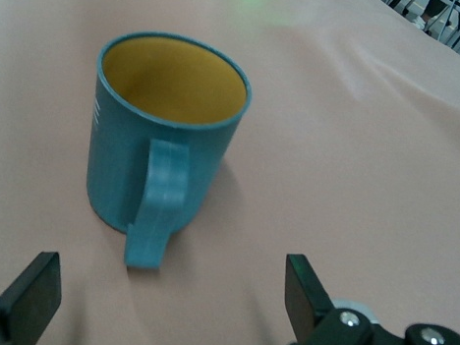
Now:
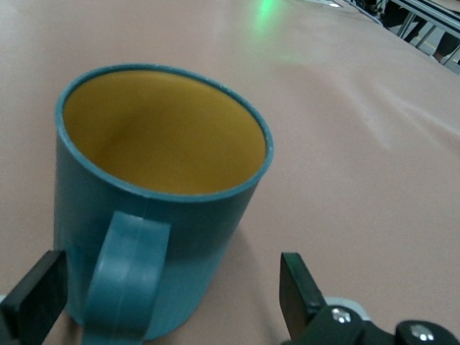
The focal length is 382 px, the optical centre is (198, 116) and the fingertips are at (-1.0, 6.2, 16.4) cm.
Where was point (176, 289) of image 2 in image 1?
[188, 192]
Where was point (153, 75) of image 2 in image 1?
[164, 41]
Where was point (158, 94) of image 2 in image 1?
[168, 55]
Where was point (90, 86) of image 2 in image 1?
[118, 49]
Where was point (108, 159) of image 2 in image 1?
[134, 102]
